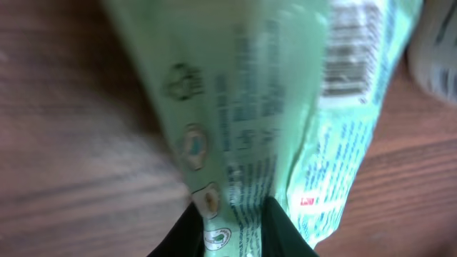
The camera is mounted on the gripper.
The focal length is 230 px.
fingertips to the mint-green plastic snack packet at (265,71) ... 5.8cm
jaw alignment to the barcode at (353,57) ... 4.4cm to the right; 5.9cm up
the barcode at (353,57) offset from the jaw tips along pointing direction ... 1.2cm
